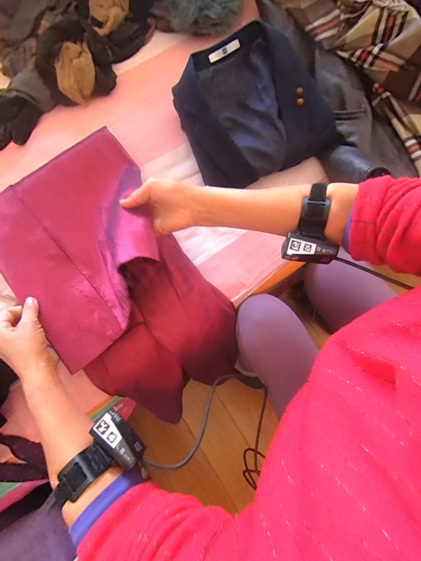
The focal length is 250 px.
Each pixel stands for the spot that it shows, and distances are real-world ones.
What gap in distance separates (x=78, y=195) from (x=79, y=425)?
1.273ft

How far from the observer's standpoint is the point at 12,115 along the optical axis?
51.3 centimetres

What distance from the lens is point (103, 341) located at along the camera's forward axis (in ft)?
1.43

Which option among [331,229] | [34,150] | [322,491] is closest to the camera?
[322,491]

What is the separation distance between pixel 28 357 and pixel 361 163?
2.005ft

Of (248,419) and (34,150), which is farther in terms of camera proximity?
(248,419)

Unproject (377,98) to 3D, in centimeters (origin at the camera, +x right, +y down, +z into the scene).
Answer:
(36.2, -39.5, 54.1)

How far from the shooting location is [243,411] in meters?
0.88

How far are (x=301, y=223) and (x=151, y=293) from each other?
28.7 cm

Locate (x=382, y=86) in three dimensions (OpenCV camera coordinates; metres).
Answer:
(0.362, -0.408, 0.524)

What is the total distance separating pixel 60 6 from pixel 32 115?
1.012 feet

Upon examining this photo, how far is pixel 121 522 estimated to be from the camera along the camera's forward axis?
0.793ft

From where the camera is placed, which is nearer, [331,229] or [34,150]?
[331,229]

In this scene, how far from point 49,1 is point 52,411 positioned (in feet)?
2.85

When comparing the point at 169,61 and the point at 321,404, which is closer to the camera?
the point at 321,404

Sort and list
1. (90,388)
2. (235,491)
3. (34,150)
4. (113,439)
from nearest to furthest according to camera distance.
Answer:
(113,439), (90,388), (34,150), (235,491)

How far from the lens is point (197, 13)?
528mm

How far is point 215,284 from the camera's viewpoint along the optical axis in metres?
0.50

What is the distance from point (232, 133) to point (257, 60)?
13.7cm

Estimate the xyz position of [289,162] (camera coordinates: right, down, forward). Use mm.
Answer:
(166, -247, 521)

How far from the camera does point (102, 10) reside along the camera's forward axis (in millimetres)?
573

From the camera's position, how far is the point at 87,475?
286 millimetres

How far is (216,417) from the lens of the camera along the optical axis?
88.0 cm
